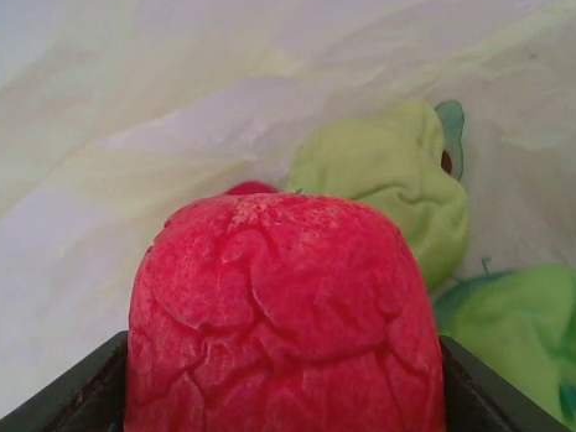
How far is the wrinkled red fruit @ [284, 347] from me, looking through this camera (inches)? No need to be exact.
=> Around 3in.
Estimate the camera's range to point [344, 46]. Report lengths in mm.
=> Its depth is about 251mm.
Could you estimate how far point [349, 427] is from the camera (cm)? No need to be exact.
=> Looks like 7cm.
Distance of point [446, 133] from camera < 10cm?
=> nope
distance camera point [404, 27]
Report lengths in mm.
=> Roughly 240mm.
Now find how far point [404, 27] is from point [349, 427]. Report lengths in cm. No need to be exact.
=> Looks like 21cm.
